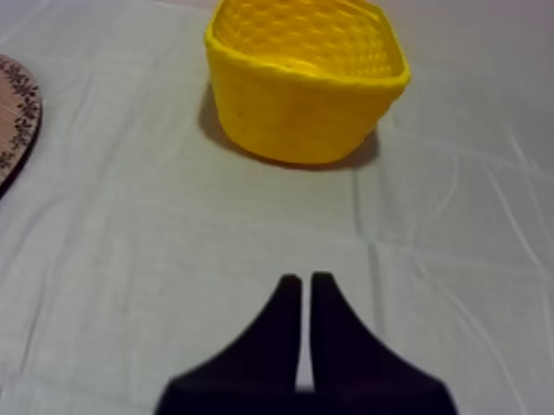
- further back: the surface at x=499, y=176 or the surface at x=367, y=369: the surface at x=499, y=176
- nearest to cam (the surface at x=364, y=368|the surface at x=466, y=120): the surface at x=364, y=368
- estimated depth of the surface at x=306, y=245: 34cm
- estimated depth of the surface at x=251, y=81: 32cm
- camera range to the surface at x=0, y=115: 35cm
